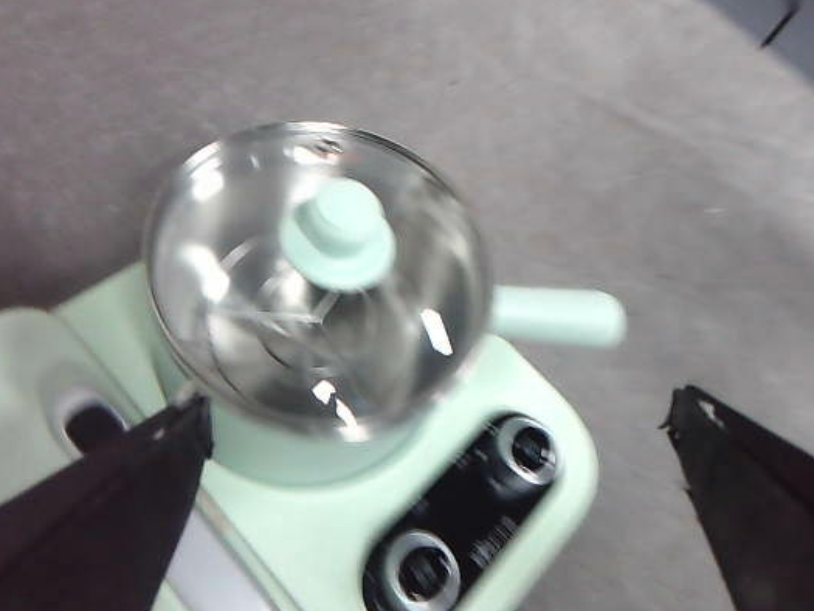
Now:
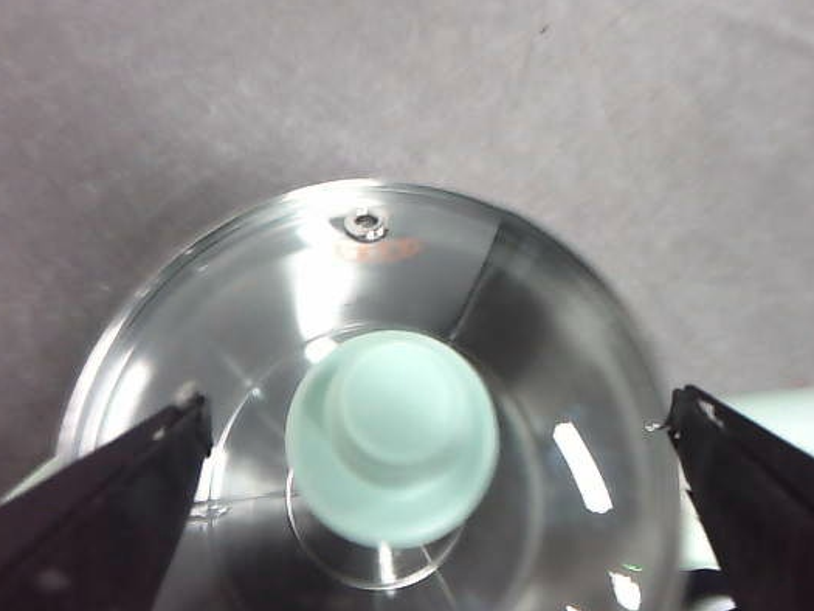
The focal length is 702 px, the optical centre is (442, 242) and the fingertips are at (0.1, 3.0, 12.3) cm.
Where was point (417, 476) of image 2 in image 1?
[350, 253]
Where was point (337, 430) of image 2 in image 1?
[314, 219]
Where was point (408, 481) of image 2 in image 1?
[345, 255]
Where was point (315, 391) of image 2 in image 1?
[301, 211]
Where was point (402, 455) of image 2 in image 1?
[346, 232]
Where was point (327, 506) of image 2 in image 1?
[304, 263]
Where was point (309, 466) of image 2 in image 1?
[294, 244]
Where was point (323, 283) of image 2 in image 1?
[297, 186]
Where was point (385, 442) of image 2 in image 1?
[337, 226]
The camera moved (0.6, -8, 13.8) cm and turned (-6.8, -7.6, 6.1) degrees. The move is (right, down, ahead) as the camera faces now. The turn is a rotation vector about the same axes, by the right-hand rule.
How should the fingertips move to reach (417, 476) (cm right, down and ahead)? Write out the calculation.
Same point in image 1: (350, 253)
Lens distortion: small
With the camera's turn undone = (350, 253) rotated by (6.8, 7.6, -6.1) degrees = (441, 174)
Shift in y = 174 - 476 = -302 px
Pixels from centre = 174 - 242 = -68 px
Depth = (focal length * move down - pixels from centre * move ahead) / shift = (702 * (-8) - (-68) * 13.8) / (-302) = (-5616 - (-938.4)) / (-302) = -4677.6 / (-302) = 15.5 cm
Right of the camera = (x - centre x) * depth / focal length = (417 - 442) * 15.5 / 702 = -0.6 cm
Down from the camera = (y - centre y) * depth / focal length = (476 - 242) * 15.5 / 702 = 5.2 cm
Offset = (right, down, depth) - fingertips = (-0.6, 5.2, 15.5) - (0.1, 3.0, 12.3) = (-0.7, 2.2, 3.2) cm
Between the fingers? no
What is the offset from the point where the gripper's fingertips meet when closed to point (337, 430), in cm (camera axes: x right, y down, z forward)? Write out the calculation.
Same point in image 1: (314, 219)
Lens distortion: small
With the camera's turn undone = (314, 219) rotated by (6.8, 7.6, -6.1) degrees = (401, 145)
Shift in y = 145 - 430 = -285 px
Pixels from centre = 145 - 242 = -97 px
Depth = (focal length * move down - pixels from centre * move ahead) / shift = (702 * (-8) - (-97) * 13.8) / (-285) = (-5616 - (-1338.6)) / (-285) = -4277.4 / (-285) = 15.0 cm
Right of the camera = (x - centre x) * depth / focal length = (337 - 442) * 15.0 / 702 = -2.2 cm
Down from the camera = (y - centre y) * depth / focal length = (430 - 242) * 15.0 / 702 = 4.0 cm
Offset = (right, down, depth) - fingertips = (-2.2, 4.0, 15.0) - (0.1, 3.0, 12.3) = (-2.3, 1.0, 2.7) cm
Between the fingers? no
